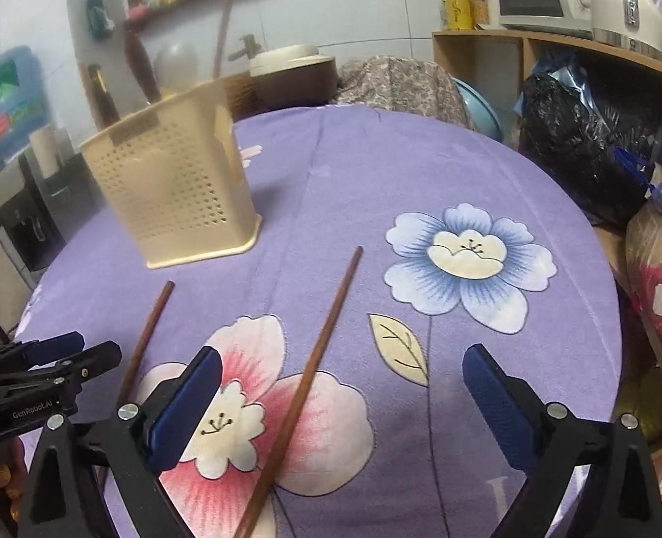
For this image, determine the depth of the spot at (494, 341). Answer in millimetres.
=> about 162 mm
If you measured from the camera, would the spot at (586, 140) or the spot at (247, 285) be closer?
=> the spot at (247, 285)
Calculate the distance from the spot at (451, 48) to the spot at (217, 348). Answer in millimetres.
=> about 1379 mm
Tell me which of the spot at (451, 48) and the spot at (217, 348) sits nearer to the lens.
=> the spot at (217, 348)
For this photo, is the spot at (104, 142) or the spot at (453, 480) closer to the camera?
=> the spot at (453, 480)
